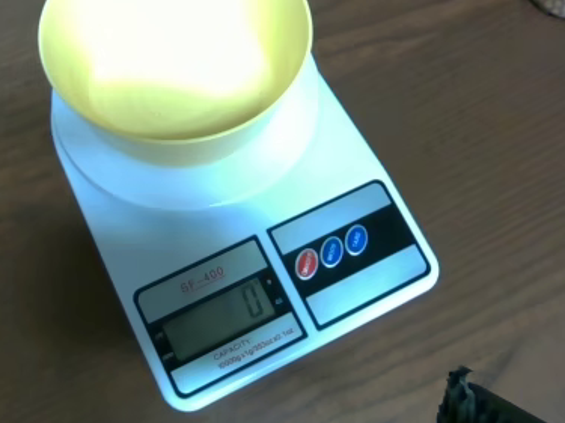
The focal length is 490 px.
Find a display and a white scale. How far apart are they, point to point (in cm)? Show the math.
Display: at (198, 330), depth ≈ 23.2 cm
White scale: at (264, 250), depth ≈ 24.3 cm
Gap in the image plane ≈ 5.0 cm
Depth gap = 24.3 − 23.2 = 1.1 cm
Distance = √(gap in the image plane² + depth gap²) = √(5.0² + 1.1²) = 5.1 cm
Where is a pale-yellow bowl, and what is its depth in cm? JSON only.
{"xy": [174, 42], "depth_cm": 25.6}
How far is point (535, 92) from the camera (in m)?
0.30
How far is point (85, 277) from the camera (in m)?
0.26
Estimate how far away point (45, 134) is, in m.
0.29
